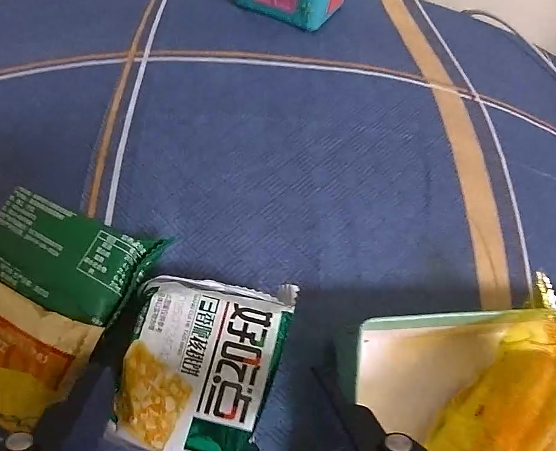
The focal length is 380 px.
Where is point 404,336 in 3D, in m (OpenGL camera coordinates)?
(0.055, -0.045, -0.147)

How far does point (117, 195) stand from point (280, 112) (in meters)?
0.10

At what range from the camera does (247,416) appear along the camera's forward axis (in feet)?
0.36

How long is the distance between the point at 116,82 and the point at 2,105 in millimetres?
79

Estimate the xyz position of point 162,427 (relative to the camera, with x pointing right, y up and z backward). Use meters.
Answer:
(-0.035, -0.065, -0.103)

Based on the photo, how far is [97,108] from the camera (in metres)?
0.19

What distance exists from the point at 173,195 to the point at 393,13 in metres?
0.27

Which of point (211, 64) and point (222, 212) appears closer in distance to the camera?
point (222, 212)

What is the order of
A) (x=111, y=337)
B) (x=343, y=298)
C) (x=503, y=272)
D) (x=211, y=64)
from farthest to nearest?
(x=211, y=64)
(x=503, y=272)
(x=343, y=298)
(x=111, y=337)

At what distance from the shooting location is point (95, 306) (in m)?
0.12

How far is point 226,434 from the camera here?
10.6cm

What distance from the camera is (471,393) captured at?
0.421 ft

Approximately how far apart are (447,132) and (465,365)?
0.467 ft

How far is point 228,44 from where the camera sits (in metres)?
0.23

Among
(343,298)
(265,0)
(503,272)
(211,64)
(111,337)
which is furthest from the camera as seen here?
(265,0)

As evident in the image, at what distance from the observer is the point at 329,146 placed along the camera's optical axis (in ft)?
0.64

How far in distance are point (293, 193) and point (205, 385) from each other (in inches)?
3.90

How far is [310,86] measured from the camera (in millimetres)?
217

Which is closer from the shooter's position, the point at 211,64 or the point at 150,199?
the point at 150,199

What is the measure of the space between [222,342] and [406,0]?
1.191 feet

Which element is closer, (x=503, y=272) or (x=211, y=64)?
(x=503, y=272)

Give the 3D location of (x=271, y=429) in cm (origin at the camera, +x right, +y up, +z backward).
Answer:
(0.0, -7.9, -13.1)

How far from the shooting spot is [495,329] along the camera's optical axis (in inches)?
5.91
